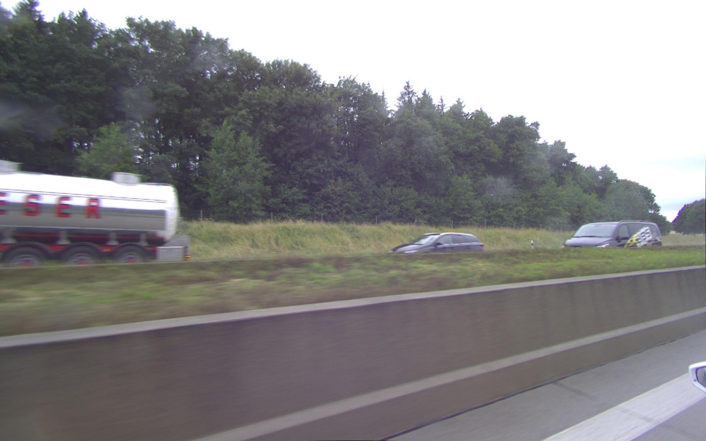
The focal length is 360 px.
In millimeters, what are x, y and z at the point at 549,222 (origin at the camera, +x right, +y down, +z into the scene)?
(31166, -97, 58155)

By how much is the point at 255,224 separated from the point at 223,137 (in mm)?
13512

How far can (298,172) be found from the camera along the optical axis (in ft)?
142

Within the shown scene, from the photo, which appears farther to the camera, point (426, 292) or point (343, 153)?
point (343, 153)

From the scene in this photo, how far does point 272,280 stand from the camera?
373 cm

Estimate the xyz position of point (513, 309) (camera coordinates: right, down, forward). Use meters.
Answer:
(1.53, 0.81, 3.51)

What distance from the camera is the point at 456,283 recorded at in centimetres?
347

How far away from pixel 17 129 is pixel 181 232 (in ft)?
104

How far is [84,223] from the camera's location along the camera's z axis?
38.3ft

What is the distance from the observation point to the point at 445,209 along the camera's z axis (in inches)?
2094

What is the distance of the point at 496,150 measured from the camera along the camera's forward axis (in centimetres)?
6185

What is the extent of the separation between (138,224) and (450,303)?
41.1 ft

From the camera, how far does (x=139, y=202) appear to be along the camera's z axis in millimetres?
12454

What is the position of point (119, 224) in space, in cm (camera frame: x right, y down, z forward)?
(-798, 3, 1222)

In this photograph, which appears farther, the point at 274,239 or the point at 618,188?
the point at 618,188

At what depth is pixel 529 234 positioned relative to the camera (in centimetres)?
4189

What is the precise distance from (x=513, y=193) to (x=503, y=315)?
63.4 meters

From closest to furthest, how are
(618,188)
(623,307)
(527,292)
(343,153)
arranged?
(527,292)
(623,307)
(343,153)
(618,188)

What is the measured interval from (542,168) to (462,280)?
222ft

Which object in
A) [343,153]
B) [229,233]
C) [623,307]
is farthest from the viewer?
[343,153]

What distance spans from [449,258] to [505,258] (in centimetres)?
110

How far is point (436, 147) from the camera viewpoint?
5130 centimetres

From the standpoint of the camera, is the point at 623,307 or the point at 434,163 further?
the point at 434,163
